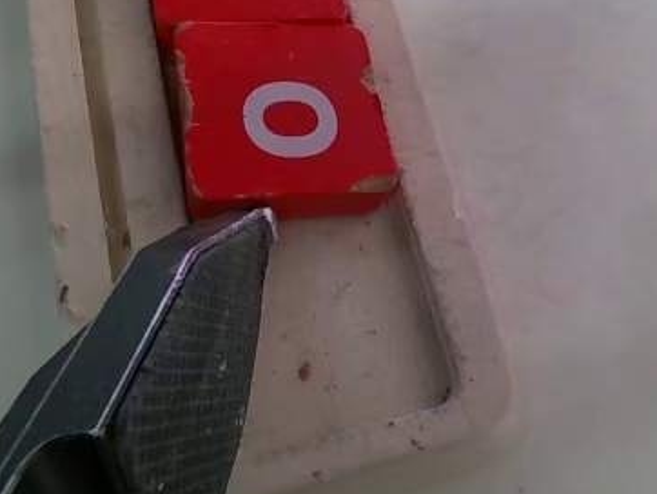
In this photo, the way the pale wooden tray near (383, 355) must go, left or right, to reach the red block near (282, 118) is left.
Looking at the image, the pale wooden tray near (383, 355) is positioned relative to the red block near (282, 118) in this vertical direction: down.
